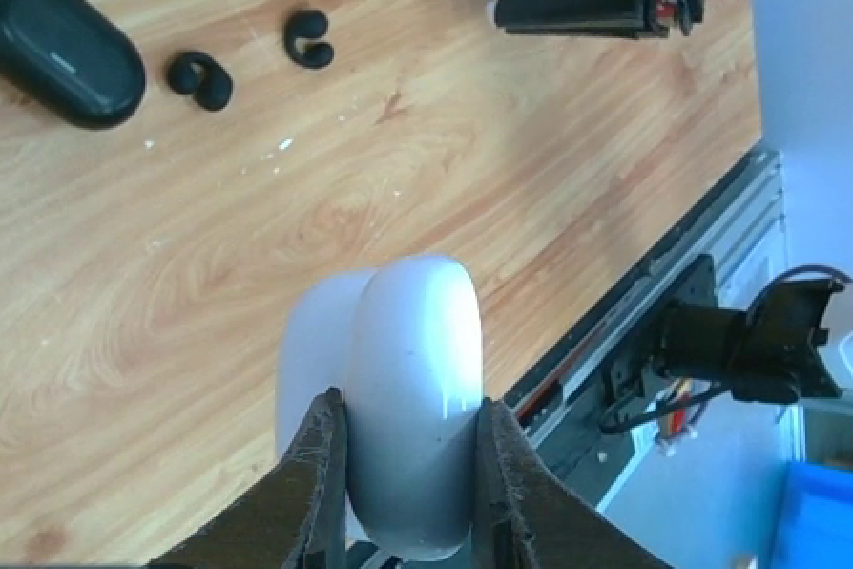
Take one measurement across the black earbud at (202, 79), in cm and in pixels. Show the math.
Actual size ≈ 2.6 cm
Edges: (171, 61), (230, 96)
Size in the image = sqrt((230 - 171)^2 + (96 - 61)^2) = 69 px
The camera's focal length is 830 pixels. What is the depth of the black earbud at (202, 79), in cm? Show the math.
Distance from the camera = focal length * actual size / size in the image = 830 * 2.6 / 69 = 31.3 cm
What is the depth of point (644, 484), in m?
0.71
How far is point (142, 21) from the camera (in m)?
0.32
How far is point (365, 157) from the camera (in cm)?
42.3
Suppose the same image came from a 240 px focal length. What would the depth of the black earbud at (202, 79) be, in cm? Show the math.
Distance from the camera = focal length * actual size / size in the image = 240 * 2.6 / 69 = 9.0 cm
